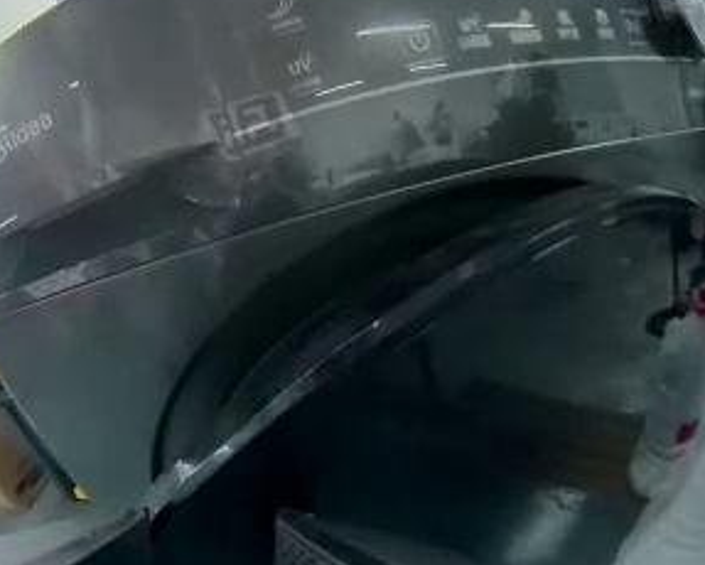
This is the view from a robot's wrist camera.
Question: Who's farther from the camera here, the surface at (x=119, y=234) or the surface at (x=119, y=411)? Reply in plain English.
Answer: The surface at (x=119, y=411) is farther.

Question: Who's farther from the camera here, the surface at (x=106, y=416) or the surface at (x=418, y=116)? Reply in plain English.
Answer: The surface at (x=106, y=416) is farther.

Question: Who's farther from the camera here, the surface at (x=450, y=13) or the surface at (x=60, y=399)? Reply in plain English.
Answer: The surface at (x=60, y=399) is farther.

Question: Estimate depth: the surface at (x=531, y=89). Reply in plain English.
Answer: Maybe 166 mm.

